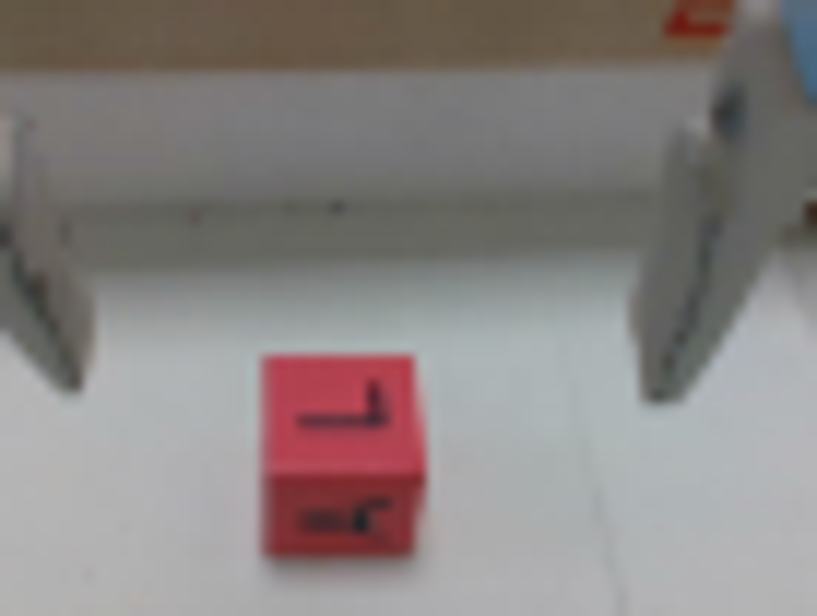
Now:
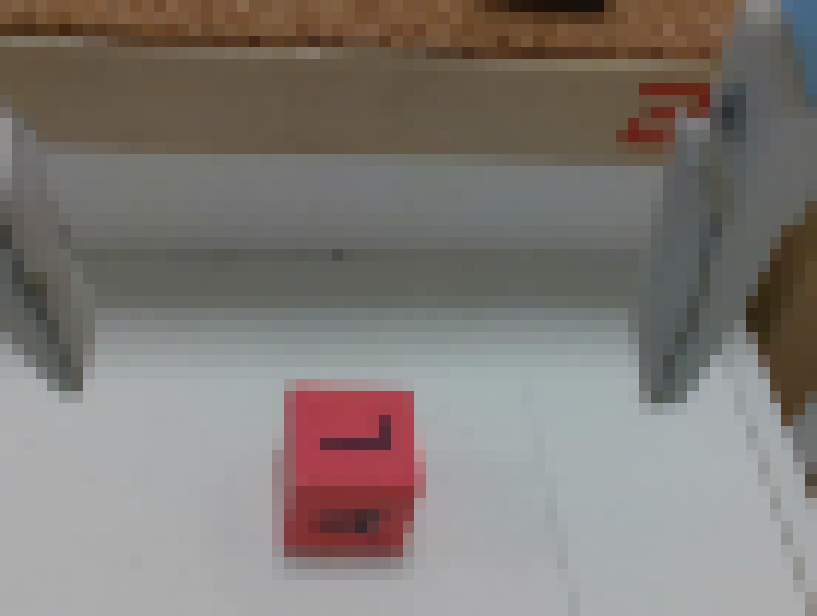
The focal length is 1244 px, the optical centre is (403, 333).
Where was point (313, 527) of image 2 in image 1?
[299, 526]
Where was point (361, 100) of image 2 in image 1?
out of view
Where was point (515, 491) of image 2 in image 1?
[551, 476]
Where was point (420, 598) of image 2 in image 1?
[433, 611]
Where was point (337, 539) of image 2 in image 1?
[328, 539]
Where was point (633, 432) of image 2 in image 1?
[697, 401]
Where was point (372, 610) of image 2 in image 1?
out of view
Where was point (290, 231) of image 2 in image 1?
[276, 173]
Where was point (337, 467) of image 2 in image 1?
[320, 451]
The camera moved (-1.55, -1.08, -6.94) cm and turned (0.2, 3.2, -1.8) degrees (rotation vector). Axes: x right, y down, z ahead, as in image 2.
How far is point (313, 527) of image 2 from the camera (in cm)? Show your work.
Match in image 1: (299, 526)
Lens distortion: small
Corrected for the turn = (299, 526) rotated by (-0.2, -3.2, 1.8) degrees = (222, 527)
Shift in x = 222 - 313 = -91 px
Pixels from centre = 222 - 403 = -181 px
Depth = (focal length × move right - pixels from centre × move ahead) / shift = (1244 × (-1.55) - (-181) × (-6.94)) / (-91) = (-1928.2 - 1256.14) / (-91) = -3184.34 / (-91) = 35.0 cm
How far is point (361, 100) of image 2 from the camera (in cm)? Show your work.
Match in image 1: out of view, so can't triangulate
Depth by eye ≈ 34.2 cm
